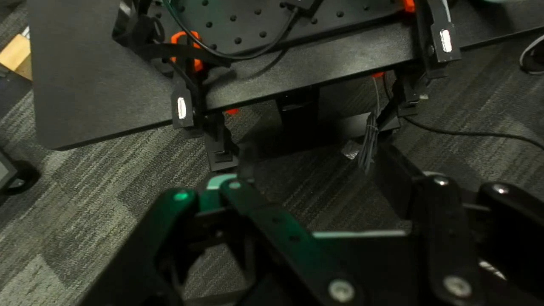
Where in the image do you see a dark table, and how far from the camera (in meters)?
[92, 93], 0.454 meters

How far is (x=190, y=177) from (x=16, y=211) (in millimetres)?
808

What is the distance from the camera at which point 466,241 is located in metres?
0.082

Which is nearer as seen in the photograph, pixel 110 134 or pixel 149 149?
pixel 110 134

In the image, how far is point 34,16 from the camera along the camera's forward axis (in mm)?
494

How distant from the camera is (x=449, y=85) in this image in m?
1.217

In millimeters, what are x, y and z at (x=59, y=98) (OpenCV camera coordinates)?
(-316, -83, 462)

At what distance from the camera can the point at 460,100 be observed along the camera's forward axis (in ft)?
3.928

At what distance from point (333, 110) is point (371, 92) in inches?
6.45

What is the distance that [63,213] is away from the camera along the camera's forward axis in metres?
1.339

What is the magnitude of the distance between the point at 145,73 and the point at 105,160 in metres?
1.077

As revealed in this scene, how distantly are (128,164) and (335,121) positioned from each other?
2.904ft

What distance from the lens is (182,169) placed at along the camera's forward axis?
1300 mm

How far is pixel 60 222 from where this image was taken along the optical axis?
4.372 feet

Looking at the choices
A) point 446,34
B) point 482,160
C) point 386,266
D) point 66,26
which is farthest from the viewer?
point 482,160

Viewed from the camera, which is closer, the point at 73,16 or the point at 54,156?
the point at 73,16

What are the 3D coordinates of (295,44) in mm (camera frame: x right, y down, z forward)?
(30, -146, 416)

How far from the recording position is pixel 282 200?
1219 mm
